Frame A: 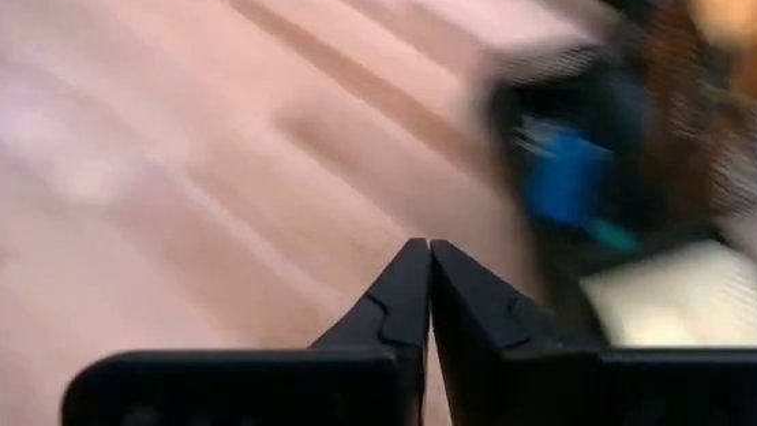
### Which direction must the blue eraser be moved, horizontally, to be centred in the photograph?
left

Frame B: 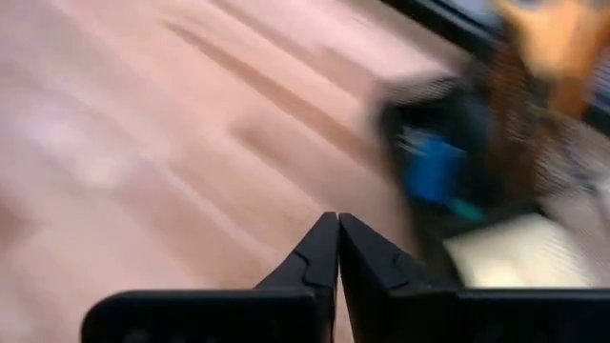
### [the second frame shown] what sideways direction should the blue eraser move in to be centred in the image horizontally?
left

